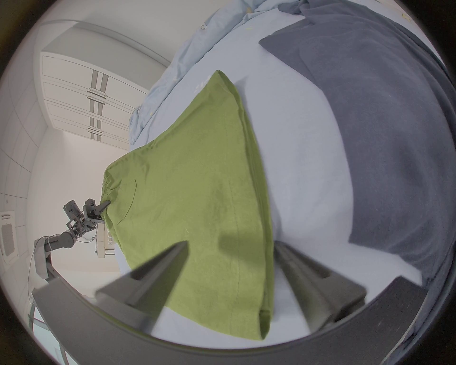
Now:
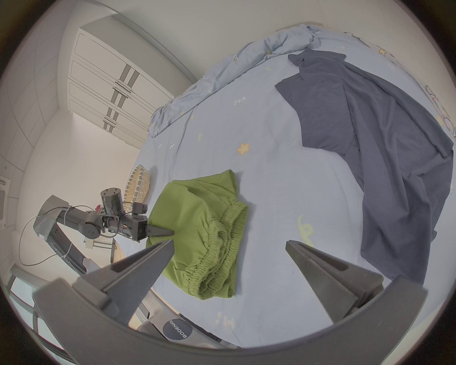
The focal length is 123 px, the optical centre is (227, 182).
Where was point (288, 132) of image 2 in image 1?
[303, 168]
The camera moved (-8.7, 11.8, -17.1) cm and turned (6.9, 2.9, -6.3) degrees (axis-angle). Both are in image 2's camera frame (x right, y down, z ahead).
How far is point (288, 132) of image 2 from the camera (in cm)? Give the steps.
In image 1: (303, 168)
Lens distortion: too large to triangulate
Estimated depth ≈ 25.1 cm
